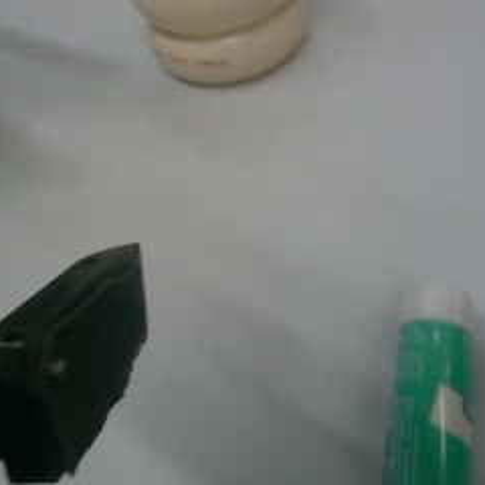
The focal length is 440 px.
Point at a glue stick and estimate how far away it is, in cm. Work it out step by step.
Location: (431, 395)
Edges: (395, 386), (471, 386)
Span in the image = 471 - 395 = 76 px
Physical span ≈ 2.3 cm
Depth = focal length * physical span / span in the image = 440 * 2.3 / 76 = 13.3 cm
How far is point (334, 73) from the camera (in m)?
0.266
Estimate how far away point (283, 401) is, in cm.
16.0
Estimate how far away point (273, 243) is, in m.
0.201
